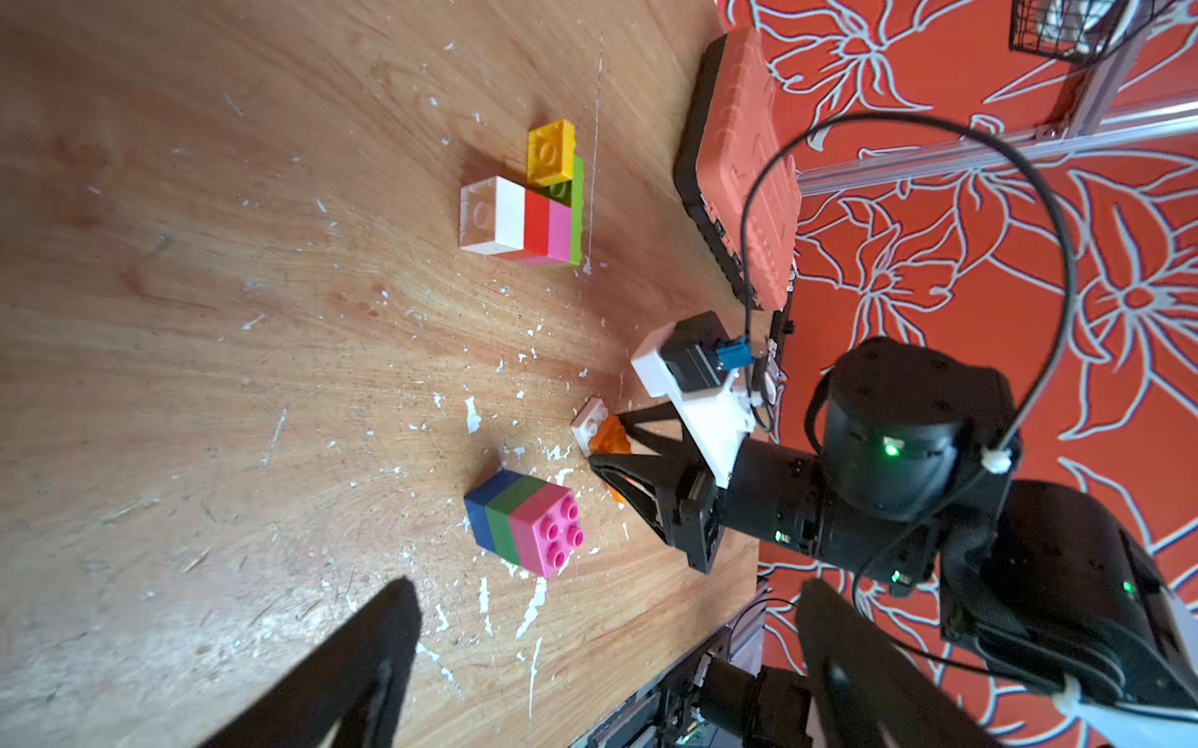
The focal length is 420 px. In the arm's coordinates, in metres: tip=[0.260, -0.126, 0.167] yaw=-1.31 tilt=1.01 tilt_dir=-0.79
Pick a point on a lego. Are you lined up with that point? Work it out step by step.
Lego: at (518, 214)
Spot straight below the gripper: (325, 478)
Offset right in the picture ≈ 0.083 m
Offset up in the picture ≈ 0.121 m
Picture right, in the arm's axes = (cos(yaw), sin(yaw)) = (cos(-1.31), sin(-1.31)) = (0.258, -0.966)
Picture up, in the arm's axes = (-sin(yaw), cos(yaw)) = (0.966, 0.258)
Move = offset right * picture right + offset up * picture up = 0.083 * (0.258, -0.966) + 0.121 * (0.966, 0.258) = (0.138, -0.049) m
New position = tip + move = (0.260, -0.126) + (0.138, -0.049) = (0.398, -0.175) m
Distance to move = sqrt(0.138^2 + (-0.049)^2) = 0.146 m
Lined up (within 0.02 m)? 0.146 >= 0.02, so no
